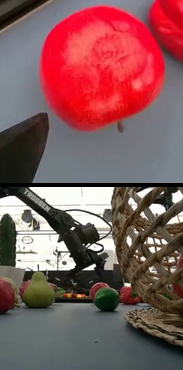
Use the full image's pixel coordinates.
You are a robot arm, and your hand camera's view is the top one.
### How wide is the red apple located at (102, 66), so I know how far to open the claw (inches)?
2.9 in

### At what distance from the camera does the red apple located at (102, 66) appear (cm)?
10.3 cm

